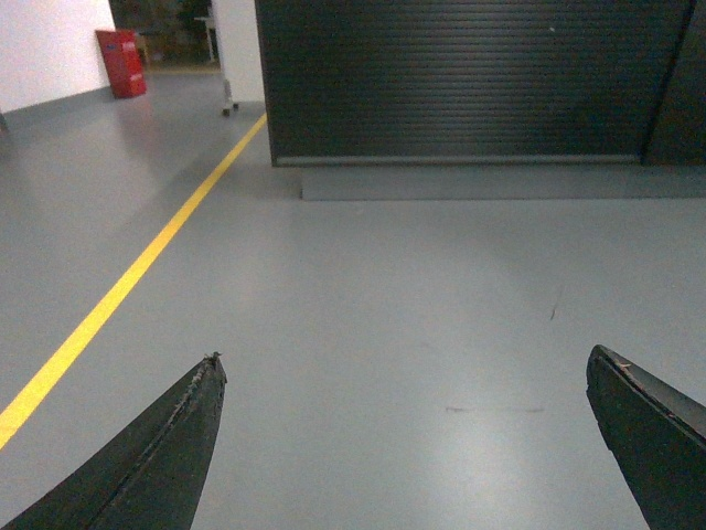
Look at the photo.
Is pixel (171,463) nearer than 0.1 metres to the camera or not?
Yes

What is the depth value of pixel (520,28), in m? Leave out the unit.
1.41

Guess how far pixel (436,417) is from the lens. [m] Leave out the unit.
0.82

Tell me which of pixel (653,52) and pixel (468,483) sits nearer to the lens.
pixel (468,483)

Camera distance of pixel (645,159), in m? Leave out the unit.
1.62

